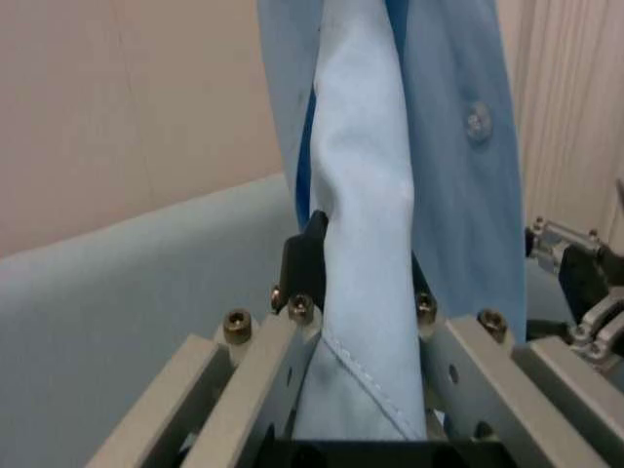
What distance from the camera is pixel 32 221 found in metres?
0.498

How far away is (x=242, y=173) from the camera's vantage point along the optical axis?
2.244 feet

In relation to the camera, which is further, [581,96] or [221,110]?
[581,96]

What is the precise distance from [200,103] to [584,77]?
3.287 ft

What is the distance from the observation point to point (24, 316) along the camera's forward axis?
0.470 metres

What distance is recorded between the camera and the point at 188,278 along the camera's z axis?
0.575 meters

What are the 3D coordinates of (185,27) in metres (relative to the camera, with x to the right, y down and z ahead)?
(-0.224, -0.283, 0.569)

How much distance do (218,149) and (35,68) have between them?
0.952ft

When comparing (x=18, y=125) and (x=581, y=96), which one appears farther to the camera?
(x=581, y=96)

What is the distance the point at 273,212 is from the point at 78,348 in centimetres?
37.7

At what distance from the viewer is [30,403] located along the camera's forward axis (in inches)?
18.59

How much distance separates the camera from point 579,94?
87.7cm

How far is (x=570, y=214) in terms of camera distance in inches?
38.42

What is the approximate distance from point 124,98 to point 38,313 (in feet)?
0.942

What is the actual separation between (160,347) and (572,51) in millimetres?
1157

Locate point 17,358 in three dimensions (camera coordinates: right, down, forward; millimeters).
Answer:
(-432, 135, 464)

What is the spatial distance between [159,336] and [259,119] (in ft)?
1.251

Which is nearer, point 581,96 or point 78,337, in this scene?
point 78,337

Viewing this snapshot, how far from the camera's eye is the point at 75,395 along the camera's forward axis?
49.8 centimetres

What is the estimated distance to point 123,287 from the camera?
52.6cm

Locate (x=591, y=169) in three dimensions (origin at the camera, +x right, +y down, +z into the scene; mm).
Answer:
(814, -145, 905)
